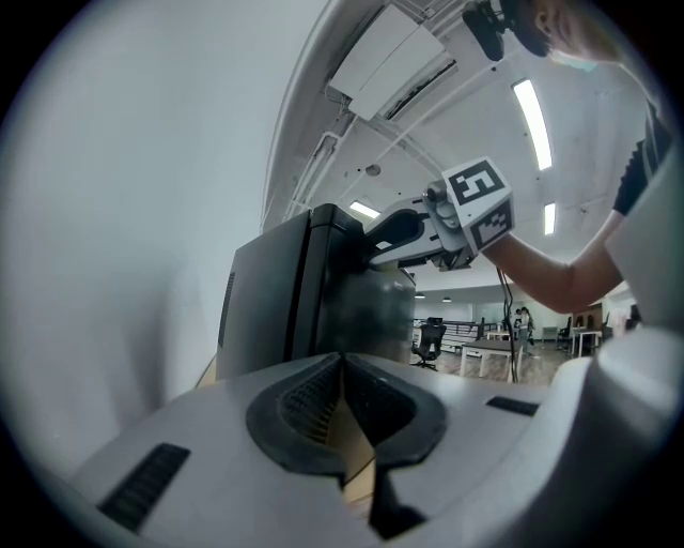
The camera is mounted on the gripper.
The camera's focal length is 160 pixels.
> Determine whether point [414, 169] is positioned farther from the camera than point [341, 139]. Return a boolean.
true
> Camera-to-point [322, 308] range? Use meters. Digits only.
0.16
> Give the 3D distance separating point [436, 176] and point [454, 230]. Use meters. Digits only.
3.25
